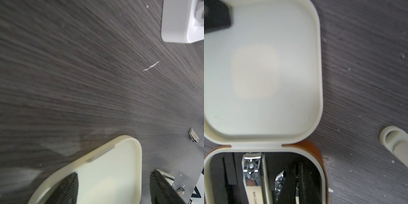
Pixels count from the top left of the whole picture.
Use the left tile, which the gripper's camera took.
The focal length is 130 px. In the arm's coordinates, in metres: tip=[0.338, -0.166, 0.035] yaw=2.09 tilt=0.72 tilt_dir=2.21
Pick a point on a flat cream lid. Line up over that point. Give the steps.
Flat cream lid: at (109, 191)
Where the gripper would land: (98, 166)
Error right in the picture ≈ 0.010 m
Error up in the picture ≈ -0.033 m
Picture right, in the arm's axes = (cos(yaw), sin(yaw)) = (cos(2.09), sin(2.09)) = (-0.496, 0.868)
Picture up, in the arm's axes = (-sin(yaw), cos(yaw)) = (-0.868, -0.496)
Move = error right × picture right + error up × picture up = 0.010 × (-0.496, 0.868) + (-0.033) × (-0.868, -0.496) = (0.024, 0.025) m
New position = tip + move = (0.338, -0.166) + (0.024, 0.025) = (0.362, -0.141) m
Distance to move = √(0.024² + 0.025²) = 0.035 m
Lined up before moving (within 0.02 m)? 0.035 ≥ 0.02, so no
